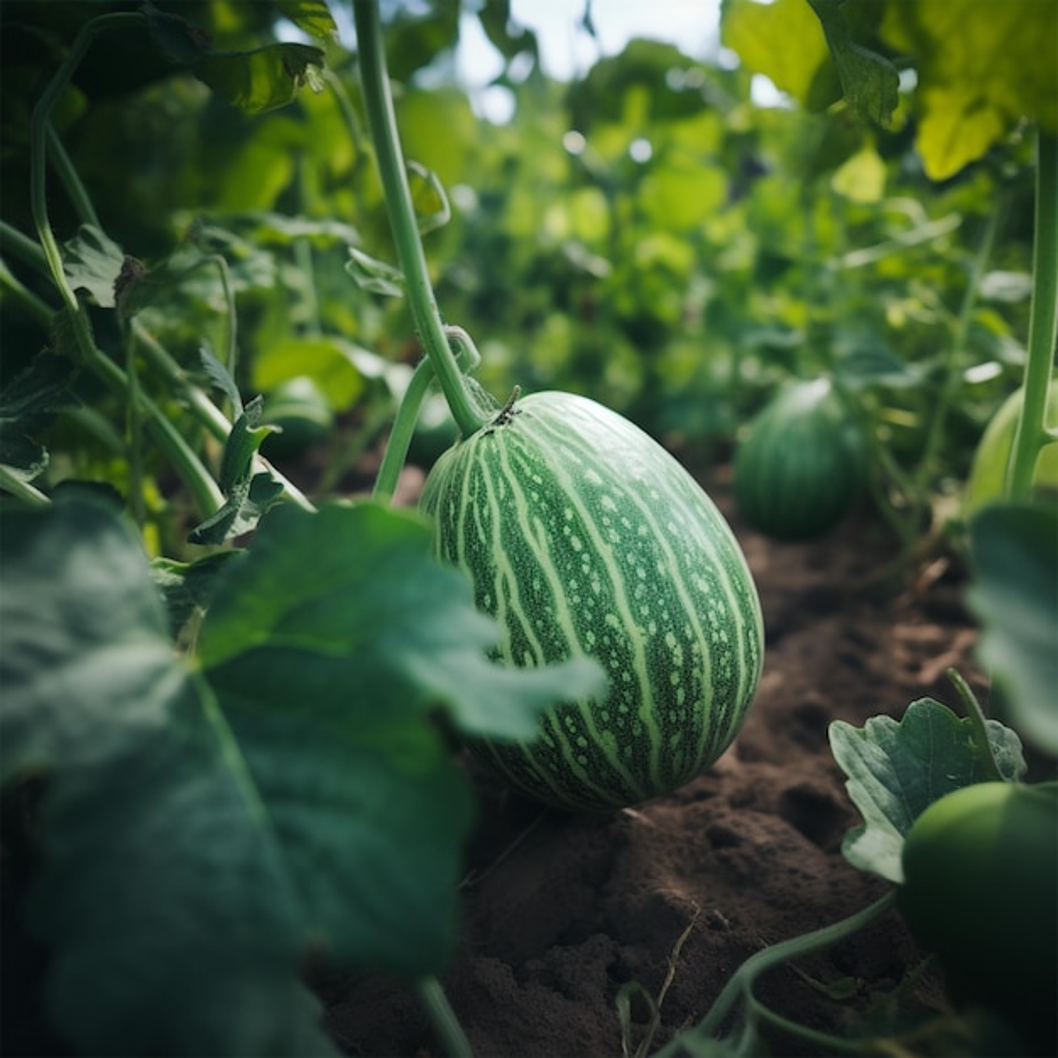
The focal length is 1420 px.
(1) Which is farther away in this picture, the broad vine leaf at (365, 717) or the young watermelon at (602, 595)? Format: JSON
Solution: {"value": "young watermelon"}
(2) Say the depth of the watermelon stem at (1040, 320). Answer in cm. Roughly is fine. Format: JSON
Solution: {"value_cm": 70}
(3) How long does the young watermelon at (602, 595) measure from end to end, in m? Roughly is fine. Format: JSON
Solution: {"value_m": 0.20}
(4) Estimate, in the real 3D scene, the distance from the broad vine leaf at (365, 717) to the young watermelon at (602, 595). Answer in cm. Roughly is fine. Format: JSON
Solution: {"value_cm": 19}
